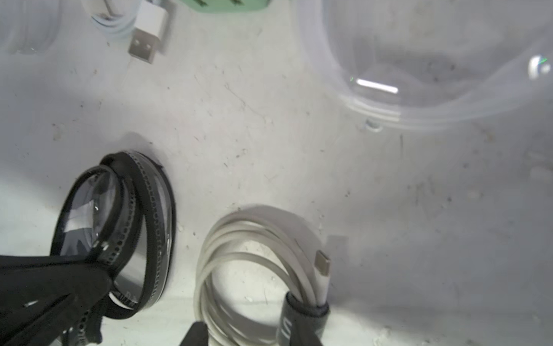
Where along the depth axis is the surface at x=27, y=190, counting from the camera? A rough figure will do.
Answer:
approximately 21 cm
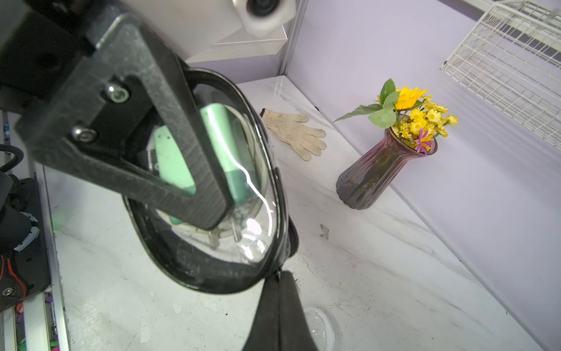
Where along the depth axis is the mint-green charger near x=174, y=163, counting from the camera? A rough figure will do.
Answer:
approximately 9 cm
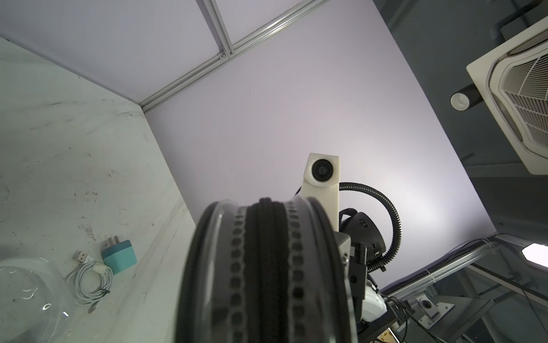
Where along the depth axis is the light blue charger near x=119, y=256, counting from the camera? A rough figure will do.
Answer:
approximately 35 cm
